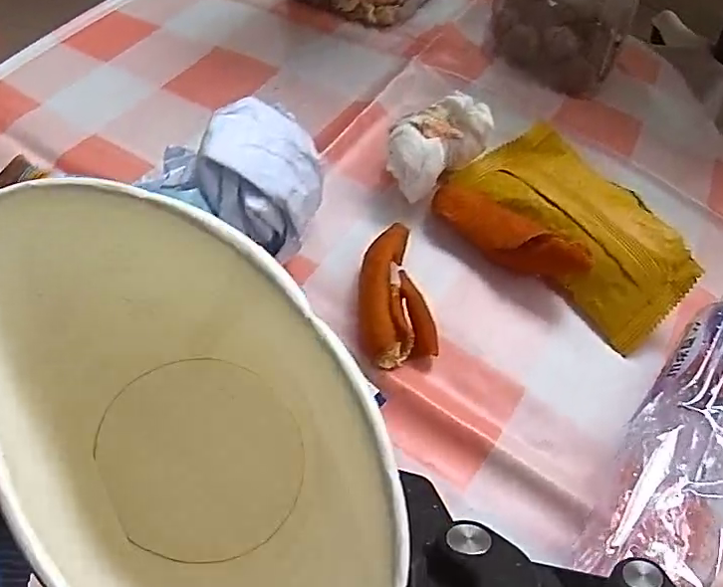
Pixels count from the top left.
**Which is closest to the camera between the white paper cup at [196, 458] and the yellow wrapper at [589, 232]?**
The white paper cup

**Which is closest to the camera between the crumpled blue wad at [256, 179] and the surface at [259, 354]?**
The surface at [259, 354]

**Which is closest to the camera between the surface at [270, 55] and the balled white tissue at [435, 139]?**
The balled white tissue at [435, 139]

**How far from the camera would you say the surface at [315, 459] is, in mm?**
90 mm

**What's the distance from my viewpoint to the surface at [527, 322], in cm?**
27.9 cm

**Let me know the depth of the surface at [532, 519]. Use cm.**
22.5 cm

